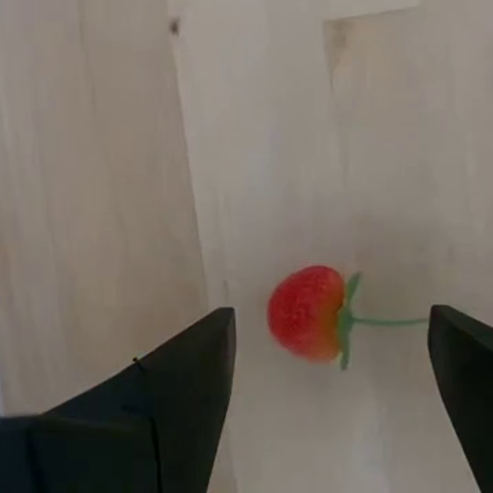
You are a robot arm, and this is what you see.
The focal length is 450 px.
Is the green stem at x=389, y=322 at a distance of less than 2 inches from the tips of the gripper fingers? yes
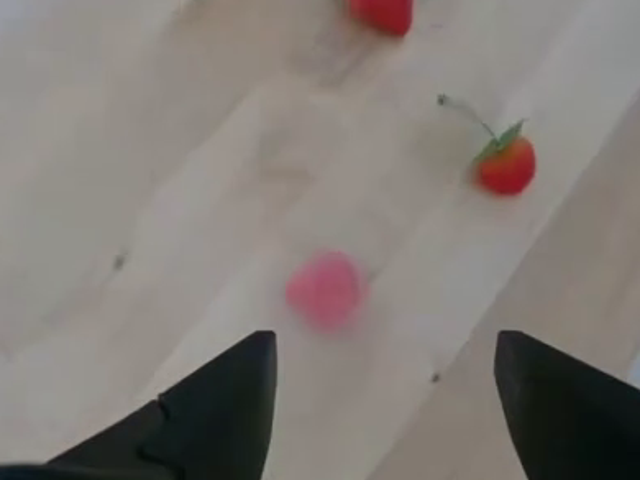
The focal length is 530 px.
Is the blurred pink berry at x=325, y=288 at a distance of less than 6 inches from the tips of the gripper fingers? yes
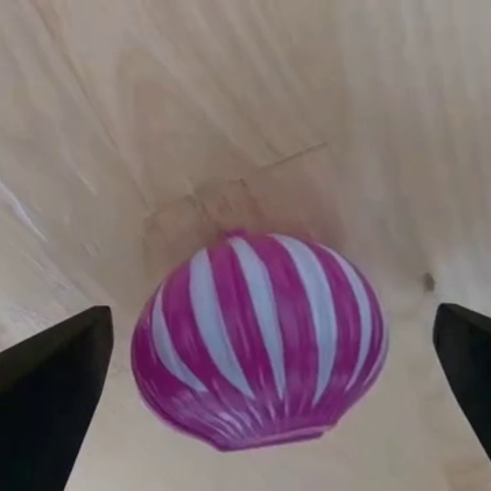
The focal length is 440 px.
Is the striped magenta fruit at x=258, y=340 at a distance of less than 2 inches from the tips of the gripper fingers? yes
